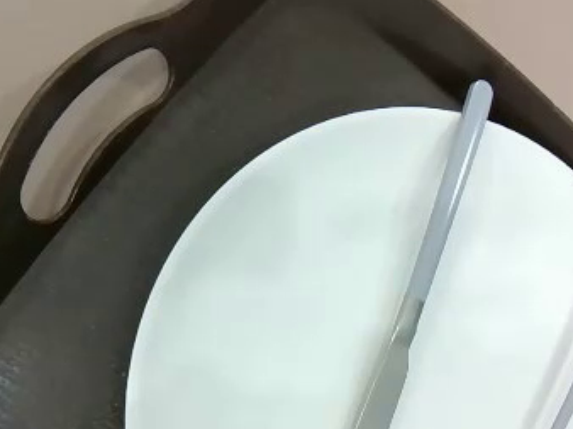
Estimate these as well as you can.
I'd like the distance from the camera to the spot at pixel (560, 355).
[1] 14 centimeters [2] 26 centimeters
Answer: [2]
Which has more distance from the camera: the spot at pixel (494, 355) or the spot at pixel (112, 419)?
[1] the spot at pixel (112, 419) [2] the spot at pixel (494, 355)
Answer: [2]
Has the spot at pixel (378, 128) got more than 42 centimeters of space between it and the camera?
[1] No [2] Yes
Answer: [1]
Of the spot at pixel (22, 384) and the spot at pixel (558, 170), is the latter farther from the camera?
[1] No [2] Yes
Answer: [2]
